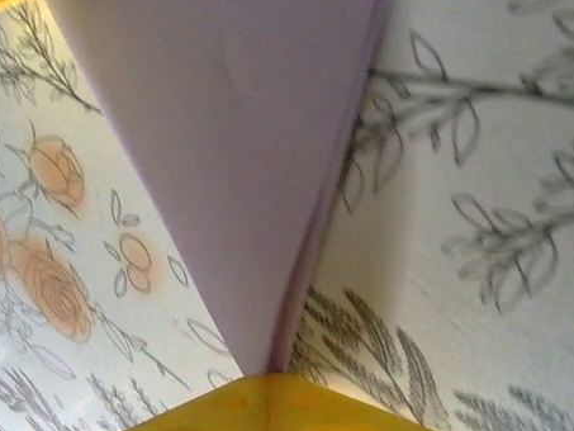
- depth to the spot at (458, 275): 0.066 m
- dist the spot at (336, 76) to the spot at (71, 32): 0.053 m
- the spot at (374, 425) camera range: 0.071 m
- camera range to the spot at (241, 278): 0.087 m
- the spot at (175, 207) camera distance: 0.089 m
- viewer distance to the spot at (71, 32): 0.086 m
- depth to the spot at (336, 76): 0.063 m
